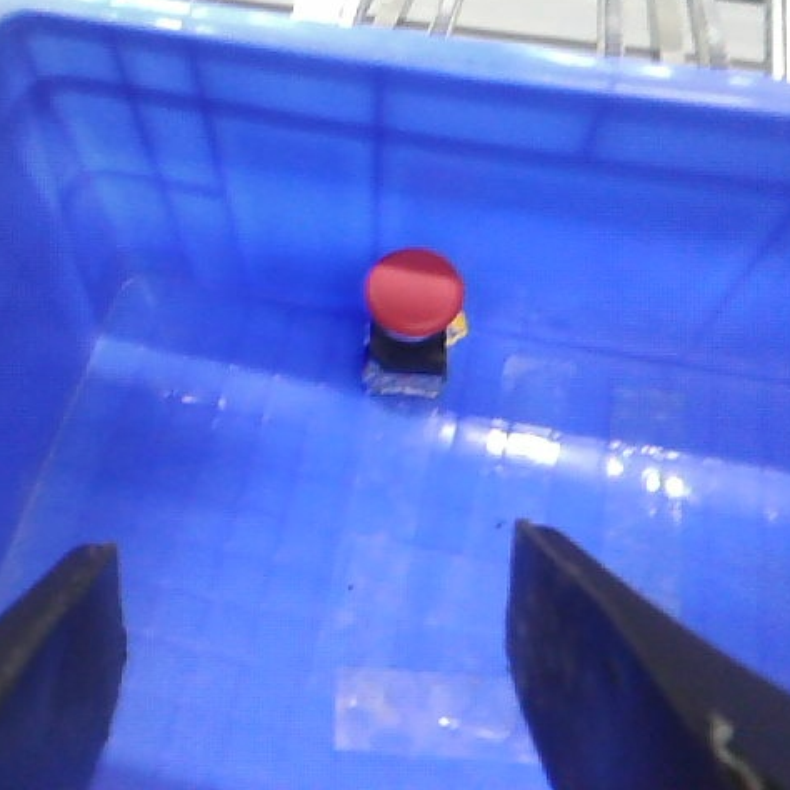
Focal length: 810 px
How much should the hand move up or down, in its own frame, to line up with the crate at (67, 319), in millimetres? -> Go 34 millimetres down.
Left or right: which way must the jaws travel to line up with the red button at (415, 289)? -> Looks like right.
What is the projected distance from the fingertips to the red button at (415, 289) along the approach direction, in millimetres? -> About 199 millimetres, forward only.
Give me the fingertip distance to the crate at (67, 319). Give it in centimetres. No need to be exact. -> Distance is 27 centimetres.
